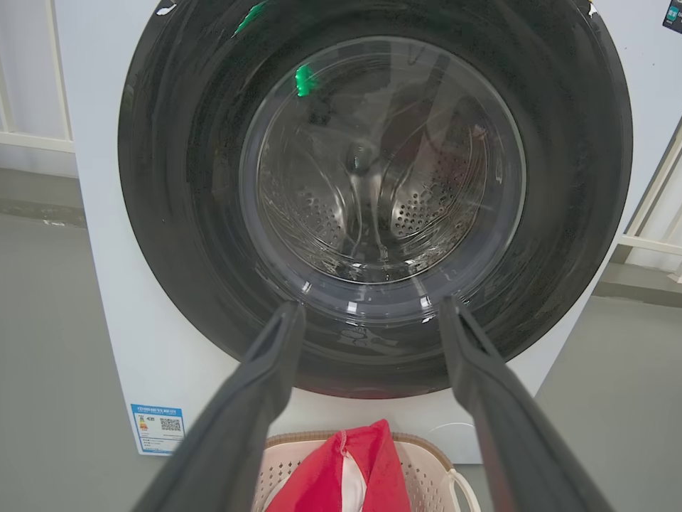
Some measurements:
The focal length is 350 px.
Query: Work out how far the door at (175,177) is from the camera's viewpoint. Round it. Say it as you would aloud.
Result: twelve inches
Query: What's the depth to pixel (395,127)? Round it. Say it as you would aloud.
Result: thirteen inches
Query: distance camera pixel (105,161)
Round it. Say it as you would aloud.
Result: thirteen inches
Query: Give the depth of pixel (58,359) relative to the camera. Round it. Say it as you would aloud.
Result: twenty-eight inches
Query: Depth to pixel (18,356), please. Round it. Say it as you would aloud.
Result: twenty-seven inches
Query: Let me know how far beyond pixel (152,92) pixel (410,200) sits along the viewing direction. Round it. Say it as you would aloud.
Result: four inches
